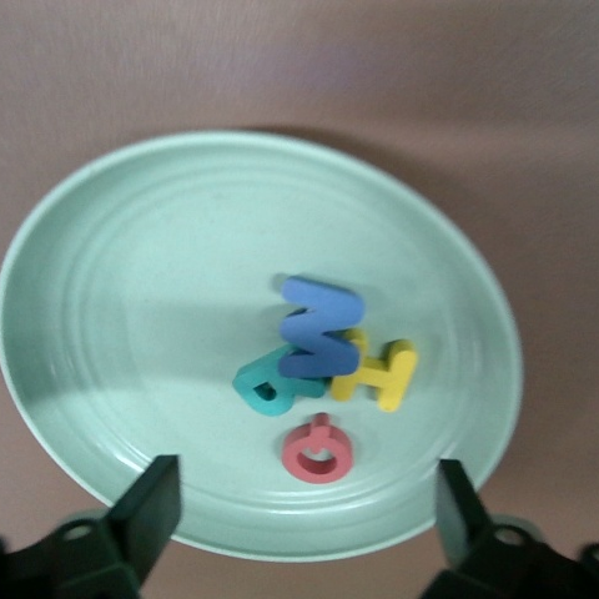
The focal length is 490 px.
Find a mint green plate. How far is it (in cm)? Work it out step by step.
Position in the image: (142, 273)
Endpoints: (23, 223), (495, 466)
Apparent size = √((495 − 23)² + (466 − 223)²) = 531 px
True size ≈ 19.2 cm
Depth = focal length × true size / apparent size = 490 × 19.2 / 531 = 17.7 cm
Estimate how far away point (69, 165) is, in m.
0.17
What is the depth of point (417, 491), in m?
0.22
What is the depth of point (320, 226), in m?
0.17
